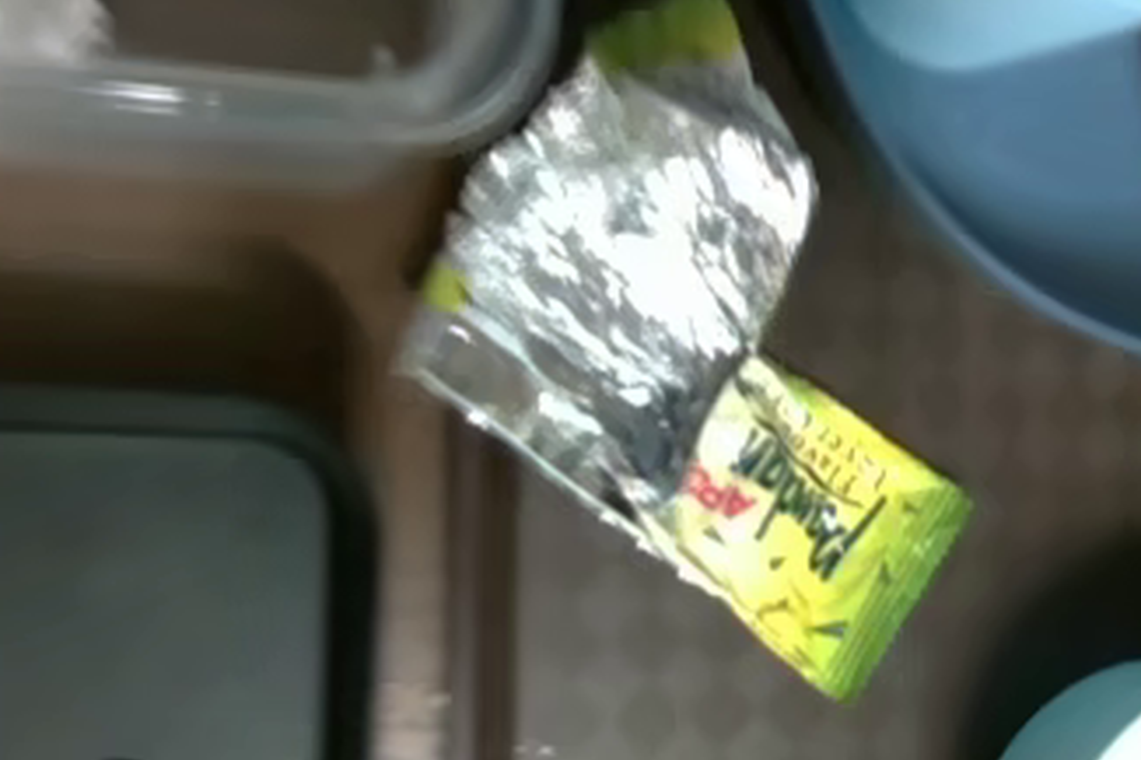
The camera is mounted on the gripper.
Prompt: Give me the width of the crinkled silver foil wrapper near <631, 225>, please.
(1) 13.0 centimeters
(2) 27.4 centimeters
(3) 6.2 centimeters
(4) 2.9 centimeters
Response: 3

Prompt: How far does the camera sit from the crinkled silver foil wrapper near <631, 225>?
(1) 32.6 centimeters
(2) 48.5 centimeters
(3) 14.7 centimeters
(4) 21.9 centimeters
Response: 4

